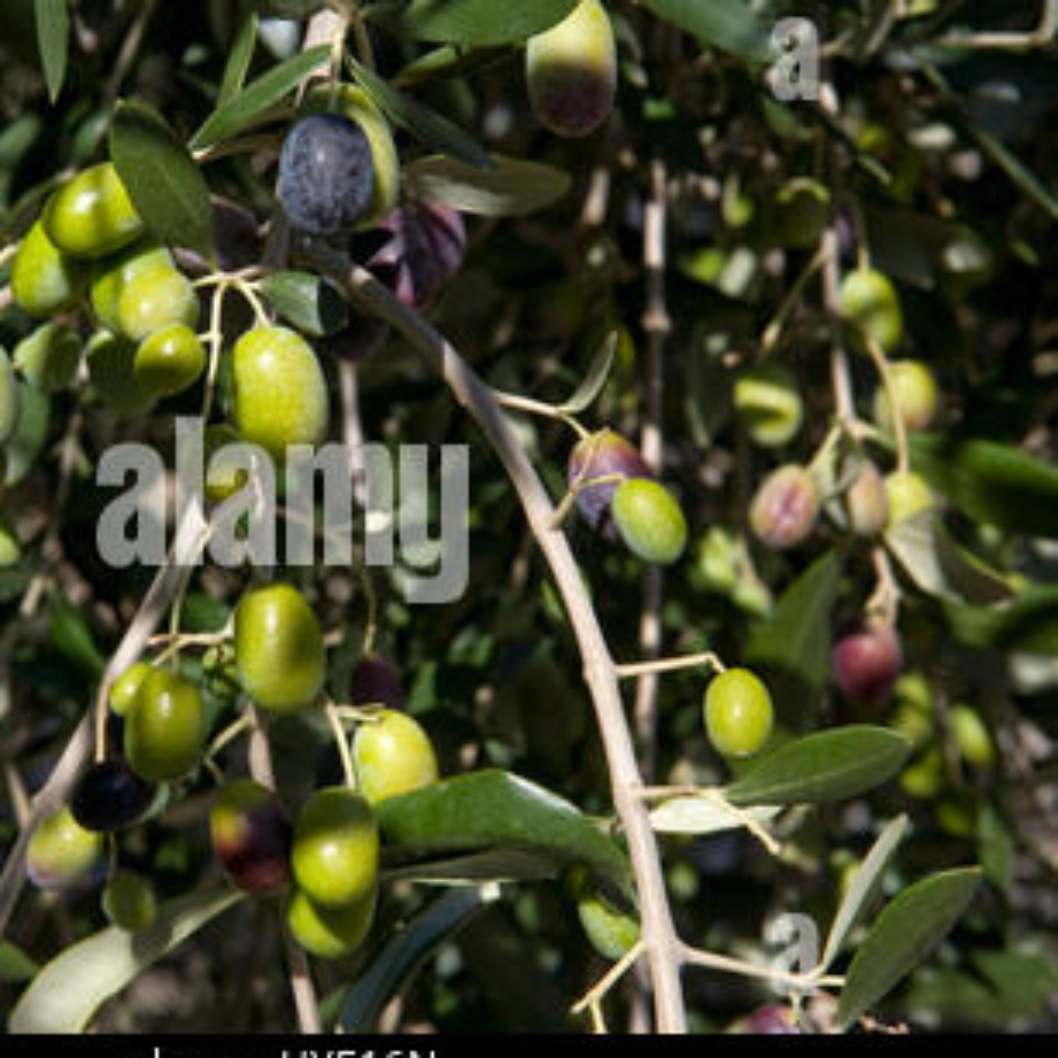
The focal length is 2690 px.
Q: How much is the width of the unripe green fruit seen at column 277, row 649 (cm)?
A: ~1.5 centimeters
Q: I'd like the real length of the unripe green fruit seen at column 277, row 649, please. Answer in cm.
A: ~2.1 centimeters
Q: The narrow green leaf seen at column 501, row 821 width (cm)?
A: ~1.2 centimeters
